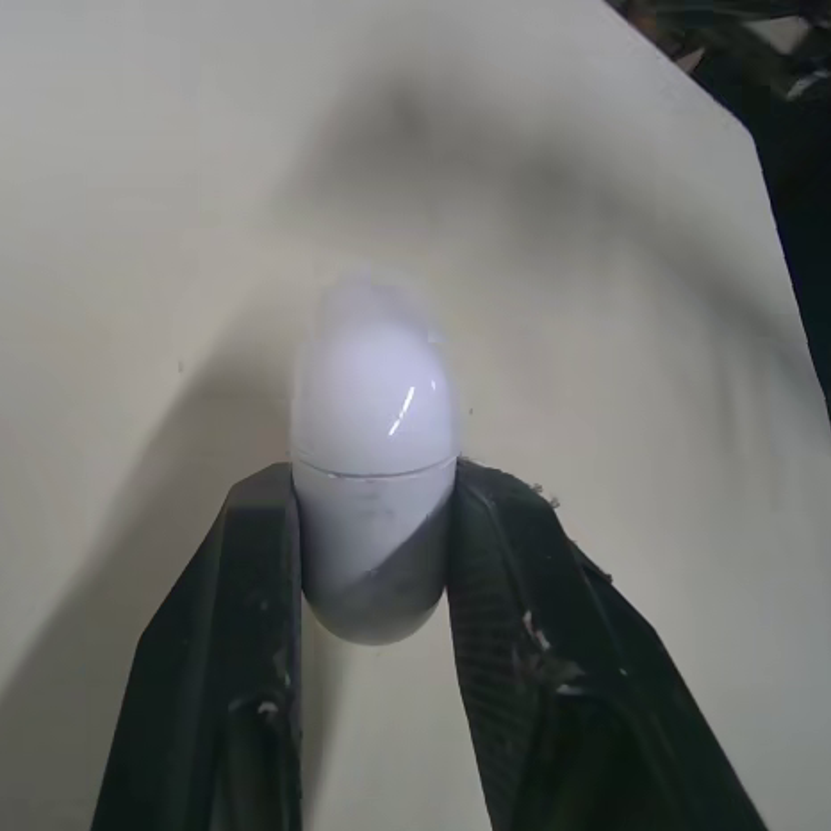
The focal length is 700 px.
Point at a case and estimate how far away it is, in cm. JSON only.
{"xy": [371, 491], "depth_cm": 7.7}
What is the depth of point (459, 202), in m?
0.245
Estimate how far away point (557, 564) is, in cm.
6.9
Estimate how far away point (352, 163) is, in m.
0.220
